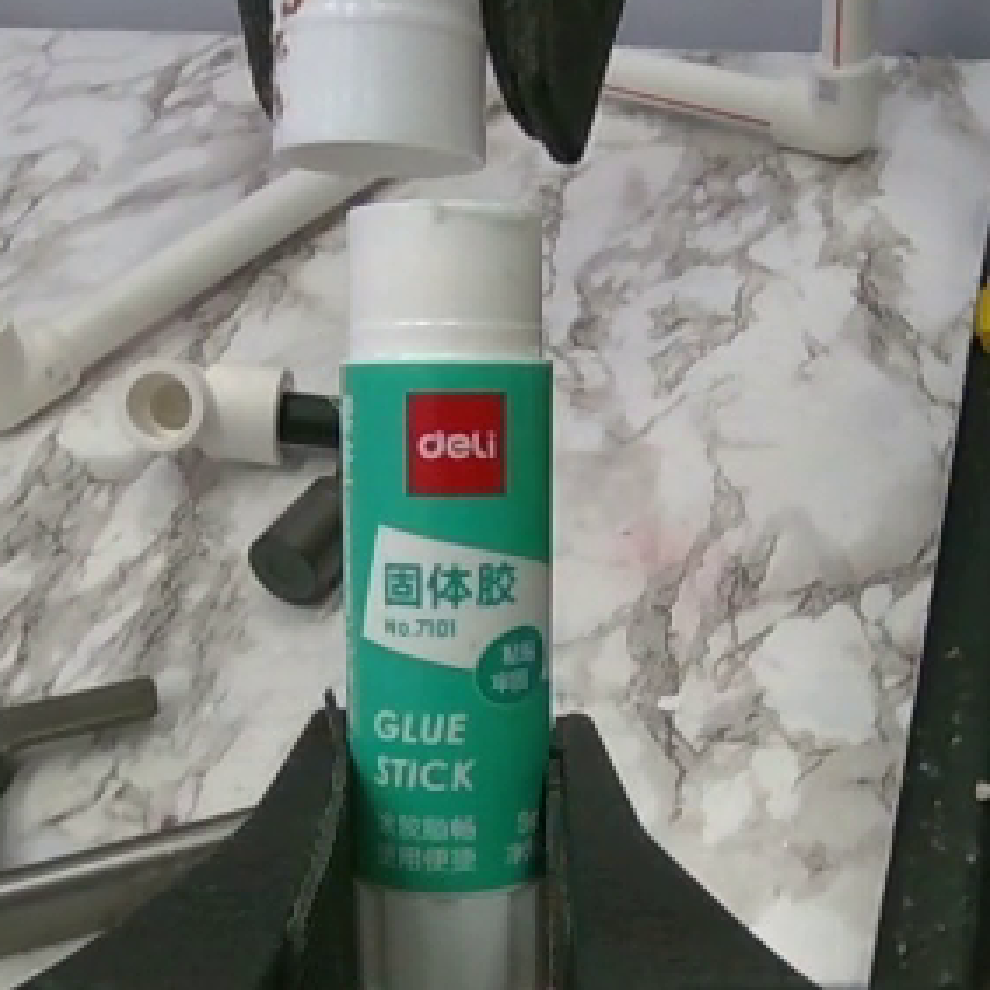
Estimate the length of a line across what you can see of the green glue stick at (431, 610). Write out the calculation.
True size ≈ 1.8 cm
Endpoints: (348, 610), (547, 610)
Apparent size = 547 − 348 = 199 px
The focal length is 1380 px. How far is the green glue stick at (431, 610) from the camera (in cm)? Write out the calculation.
Distance from the camera = focal length × true size ÷ apparent size = 1380 × 1.8 ÷ 199 = 12.5 cm
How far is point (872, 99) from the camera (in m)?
0.65
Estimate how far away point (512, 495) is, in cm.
12.2
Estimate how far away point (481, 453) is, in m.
0.12
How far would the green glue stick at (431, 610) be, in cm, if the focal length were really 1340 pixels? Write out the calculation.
Distance from the camera = focal length × true size ÷ apparent size = 1340 × 1.8 ÷ 199 = 12.1 cm
